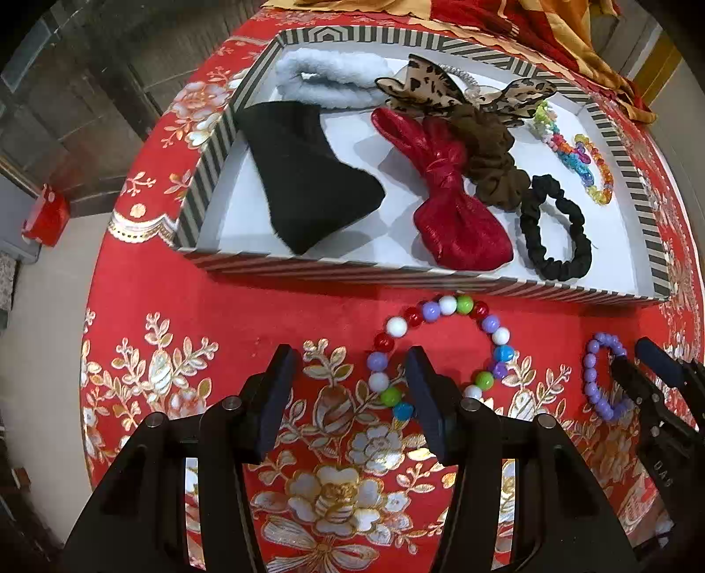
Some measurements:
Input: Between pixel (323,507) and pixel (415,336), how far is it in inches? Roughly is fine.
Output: 4 inches.
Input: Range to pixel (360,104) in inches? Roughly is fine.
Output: 6 inches.
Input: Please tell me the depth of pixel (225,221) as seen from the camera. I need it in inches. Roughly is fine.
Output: 6 inches.
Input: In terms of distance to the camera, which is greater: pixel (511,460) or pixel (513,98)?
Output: Pixel (513,98).
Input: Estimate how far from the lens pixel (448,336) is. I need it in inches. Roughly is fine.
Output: 5 inches.
